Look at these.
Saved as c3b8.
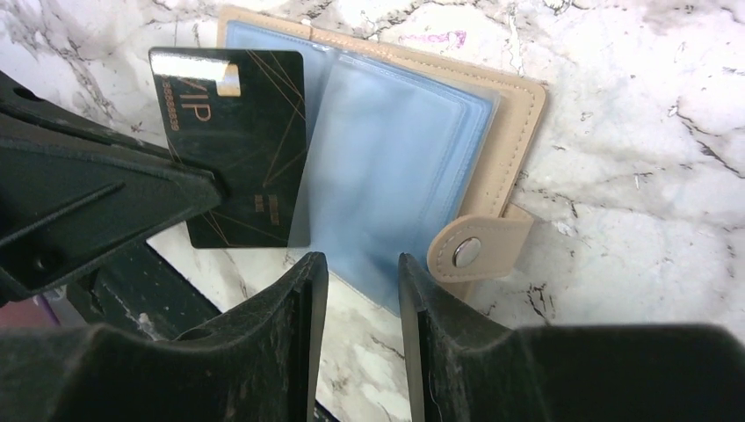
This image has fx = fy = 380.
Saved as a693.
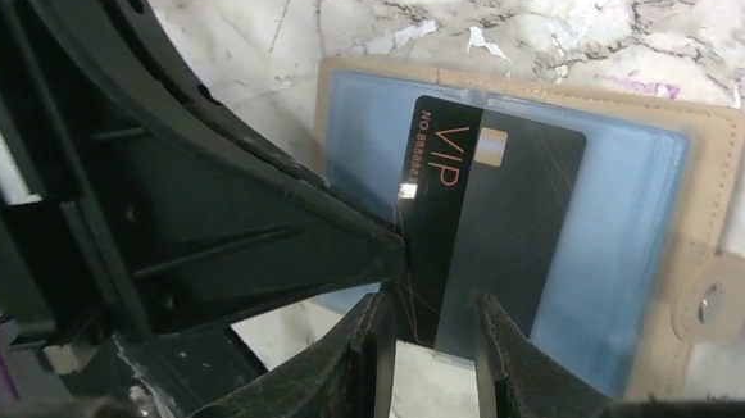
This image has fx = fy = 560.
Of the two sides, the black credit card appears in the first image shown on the left.
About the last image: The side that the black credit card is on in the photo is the right.
